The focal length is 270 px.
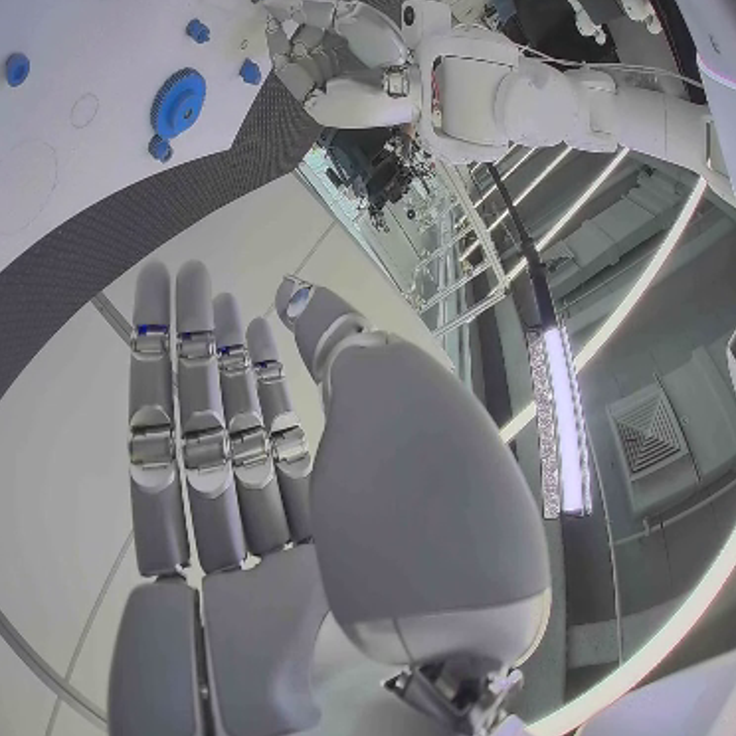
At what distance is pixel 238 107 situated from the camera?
0.273 m

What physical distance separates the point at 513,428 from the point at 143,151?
5.803 feet

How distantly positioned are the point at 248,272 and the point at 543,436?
1.311 metres

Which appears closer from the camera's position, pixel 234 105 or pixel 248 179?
pixel 234 105

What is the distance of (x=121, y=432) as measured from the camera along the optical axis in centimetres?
82.8

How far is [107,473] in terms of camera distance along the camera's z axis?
0.744 m

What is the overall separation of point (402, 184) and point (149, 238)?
207.7 cm

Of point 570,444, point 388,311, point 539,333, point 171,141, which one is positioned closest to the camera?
point 171,141

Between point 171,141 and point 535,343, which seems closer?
point 171,141

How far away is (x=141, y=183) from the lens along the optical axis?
21.6 cm

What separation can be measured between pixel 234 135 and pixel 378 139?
1672 millimetres

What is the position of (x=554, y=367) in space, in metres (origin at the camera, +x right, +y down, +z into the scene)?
(0.458, -0.007, 0.574)

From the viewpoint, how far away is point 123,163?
0.165m

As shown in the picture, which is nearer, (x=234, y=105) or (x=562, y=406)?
(x=234, y=105)

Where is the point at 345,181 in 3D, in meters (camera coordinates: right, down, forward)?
(-0.153, -1.156, 1.886)

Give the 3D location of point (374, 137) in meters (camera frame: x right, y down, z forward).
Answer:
(0.077, -1.288, 1.630)

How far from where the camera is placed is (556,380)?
563 millimetres

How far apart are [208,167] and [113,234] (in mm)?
172

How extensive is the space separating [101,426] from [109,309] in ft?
1.342

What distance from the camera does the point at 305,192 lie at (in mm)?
1346

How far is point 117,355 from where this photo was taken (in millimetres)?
842

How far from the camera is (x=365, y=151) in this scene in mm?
1705

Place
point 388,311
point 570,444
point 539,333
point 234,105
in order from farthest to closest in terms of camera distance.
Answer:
point 388,311 → point 539,333 → point 570,444 → point 234,105
